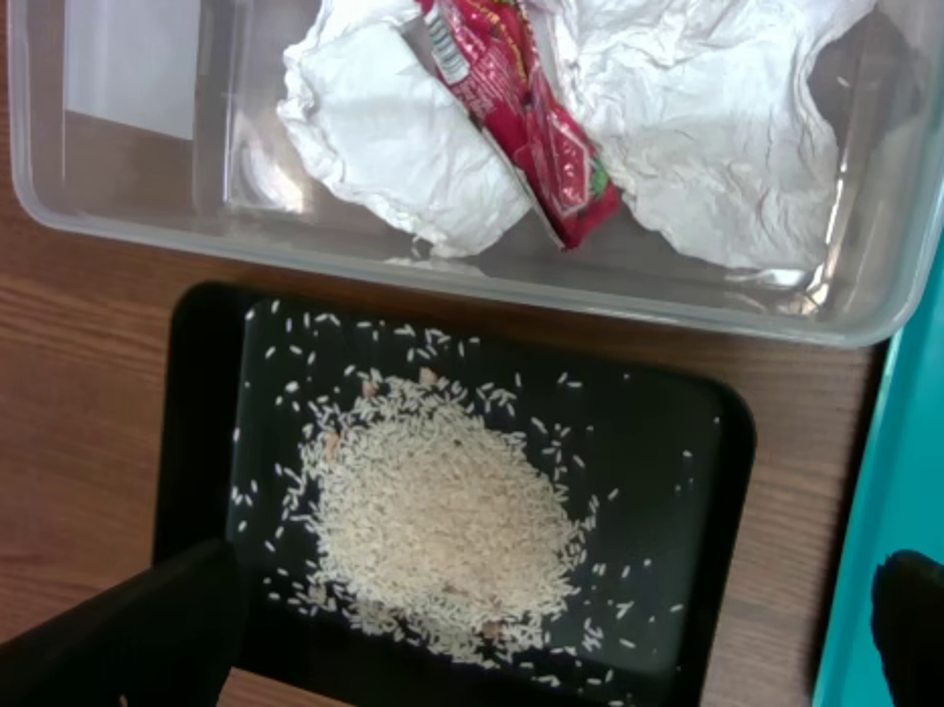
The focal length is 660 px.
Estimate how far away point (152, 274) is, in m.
0.356
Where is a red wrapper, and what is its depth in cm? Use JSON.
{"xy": [519, 118], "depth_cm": 26.7}
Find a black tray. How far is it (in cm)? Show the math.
Position in the image: (207, 424)
Opposite edges: (162, 468), (726, 581)
Span in pixels = sqrt((726 - 162)^2 + (581 - 468)^2) = 575 px
Actual span ≈ 27.7 cm
Distance = focal length * actual span / span in pixels = 660 * 27.7 / 575 = 31.8 cm
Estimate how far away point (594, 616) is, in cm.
31.8
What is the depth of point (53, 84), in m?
0.244
